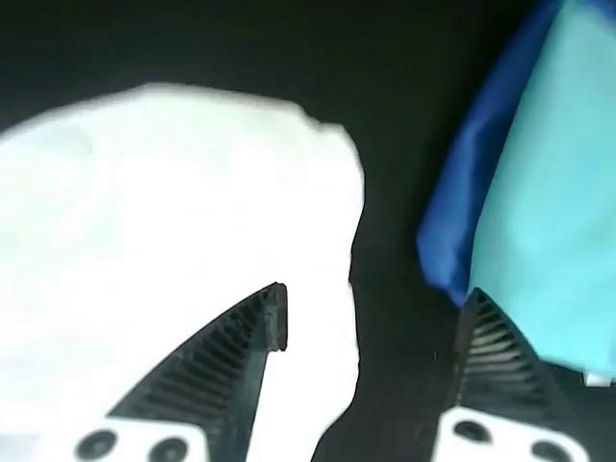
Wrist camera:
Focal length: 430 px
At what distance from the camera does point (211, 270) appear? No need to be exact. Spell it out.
Twenty-one centimetres
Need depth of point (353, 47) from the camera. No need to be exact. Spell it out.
Twenty-two centimetres
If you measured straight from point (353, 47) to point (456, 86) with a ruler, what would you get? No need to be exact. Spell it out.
Six centimetres
